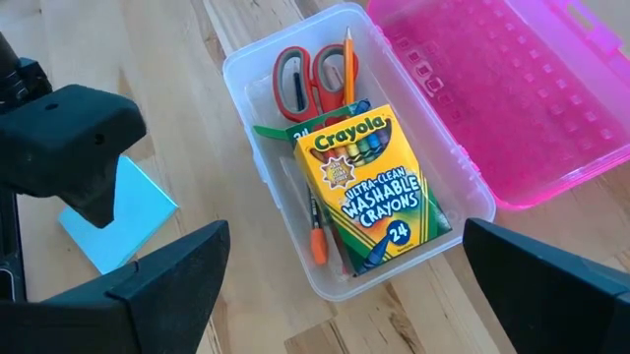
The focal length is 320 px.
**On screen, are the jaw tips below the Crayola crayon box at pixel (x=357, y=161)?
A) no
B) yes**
B

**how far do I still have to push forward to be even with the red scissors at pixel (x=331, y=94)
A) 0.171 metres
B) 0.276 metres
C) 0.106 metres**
A

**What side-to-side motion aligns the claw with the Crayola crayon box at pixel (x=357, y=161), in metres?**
Right 0.014 metres.

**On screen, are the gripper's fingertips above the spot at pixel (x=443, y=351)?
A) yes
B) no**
A

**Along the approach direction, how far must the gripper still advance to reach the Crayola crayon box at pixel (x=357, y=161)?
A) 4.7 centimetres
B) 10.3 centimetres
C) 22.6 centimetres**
B

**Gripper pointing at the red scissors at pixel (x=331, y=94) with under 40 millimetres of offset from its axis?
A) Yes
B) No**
A

